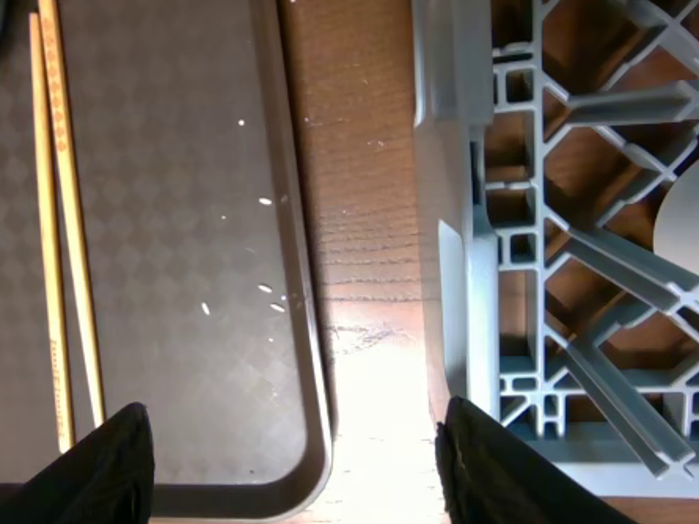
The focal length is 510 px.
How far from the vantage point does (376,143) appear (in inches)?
9.32

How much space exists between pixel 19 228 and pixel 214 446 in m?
0.160

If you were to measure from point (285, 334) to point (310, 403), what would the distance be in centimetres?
4.0

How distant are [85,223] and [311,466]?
0.176 metres

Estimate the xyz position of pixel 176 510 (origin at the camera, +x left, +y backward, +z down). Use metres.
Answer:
(0.099, -0.282, 0.143)

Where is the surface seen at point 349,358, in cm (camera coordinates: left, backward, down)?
(0.1, -26.4, 5.0)

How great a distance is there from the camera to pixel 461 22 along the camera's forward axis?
130 millimetres

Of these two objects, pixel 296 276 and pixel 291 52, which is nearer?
pixel 291 52

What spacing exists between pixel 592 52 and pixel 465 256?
0.432ft

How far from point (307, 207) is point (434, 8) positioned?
0.110 meters

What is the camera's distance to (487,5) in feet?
0.422

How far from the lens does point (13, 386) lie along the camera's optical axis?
0.278 metres

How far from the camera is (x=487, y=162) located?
22.9cm

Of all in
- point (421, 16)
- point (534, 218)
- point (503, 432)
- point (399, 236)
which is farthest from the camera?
point (399, 236)

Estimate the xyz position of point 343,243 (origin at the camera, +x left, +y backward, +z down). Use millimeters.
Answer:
(4, -249, -9)

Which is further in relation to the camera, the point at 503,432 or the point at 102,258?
the point at 102,258

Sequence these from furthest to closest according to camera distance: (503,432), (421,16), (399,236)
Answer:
(399,236) > (421,16) > (503,432)

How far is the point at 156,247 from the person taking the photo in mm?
252

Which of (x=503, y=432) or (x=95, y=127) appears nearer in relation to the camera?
(x=503, y=432)

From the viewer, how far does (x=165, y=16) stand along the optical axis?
22.5cm

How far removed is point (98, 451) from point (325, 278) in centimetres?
18.4

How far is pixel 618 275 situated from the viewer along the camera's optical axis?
0.184m

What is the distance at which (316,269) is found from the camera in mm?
253
